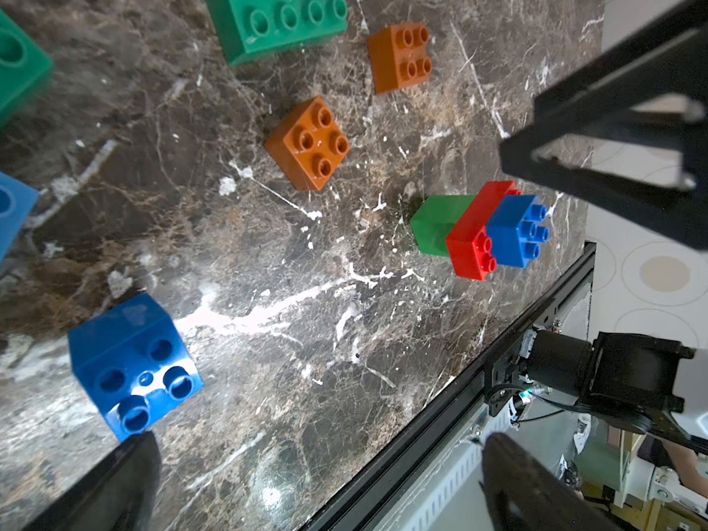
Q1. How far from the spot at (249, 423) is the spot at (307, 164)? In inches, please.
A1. They're about 5.5 inches apart.

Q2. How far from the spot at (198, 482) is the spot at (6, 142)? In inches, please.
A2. They're about 6.6 inches apart.

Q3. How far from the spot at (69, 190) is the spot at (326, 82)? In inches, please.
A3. They're about 5.5 inches apart.

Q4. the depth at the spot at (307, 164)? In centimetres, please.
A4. It's about 16.6 centimetres away.

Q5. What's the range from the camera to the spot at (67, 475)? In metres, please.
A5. Depth: 0.126 metres.

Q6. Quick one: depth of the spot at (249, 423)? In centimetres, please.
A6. Its depth is about 18.6 centimetres.

